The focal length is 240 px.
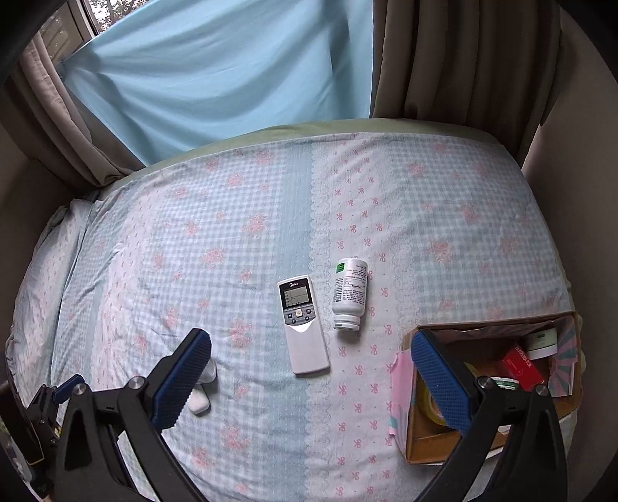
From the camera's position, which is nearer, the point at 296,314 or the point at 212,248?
the point at 296,314

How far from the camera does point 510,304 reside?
305 millimetres

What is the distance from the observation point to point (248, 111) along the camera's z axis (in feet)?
2.49

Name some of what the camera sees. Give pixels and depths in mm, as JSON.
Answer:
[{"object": "white remote", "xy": [302, 323], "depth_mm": 359}, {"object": "light blue curtain", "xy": [216, 77], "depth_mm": 608}, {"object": "white pill bottle", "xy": [349, 294], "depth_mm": 337}, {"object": "cardboard box", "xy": [419, 436], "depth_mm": 254}]

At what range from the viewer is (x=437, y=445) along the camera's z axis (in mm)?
234

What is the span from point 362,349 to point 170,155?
114.2 cm

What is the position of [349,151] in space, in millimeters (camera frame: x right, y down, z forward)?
(93, -262, 509)

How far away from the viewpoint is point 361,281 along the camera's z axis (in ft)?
1.14

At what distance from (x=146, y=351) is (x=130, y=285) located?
18.5 cm

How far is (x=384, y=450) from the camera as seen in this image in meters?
0.26

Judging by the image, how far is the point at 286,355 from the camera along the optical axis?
357 millimetres

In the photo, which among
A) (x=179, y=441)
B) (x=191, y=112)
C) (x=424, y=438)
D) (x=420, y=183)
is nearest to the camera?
(x=424, y=438)

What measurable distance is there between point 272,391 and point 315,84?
35.50 inches

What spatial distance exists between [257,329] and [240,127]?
2.673 ft

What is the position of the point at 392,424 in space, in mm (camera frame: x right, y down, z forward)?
(123, 240, 278)

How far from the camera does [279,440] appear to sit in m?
0.29

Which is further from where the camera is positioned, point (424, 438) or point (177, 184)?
point (177, 184)

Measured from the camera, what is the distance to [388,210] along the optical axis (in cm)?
43.0
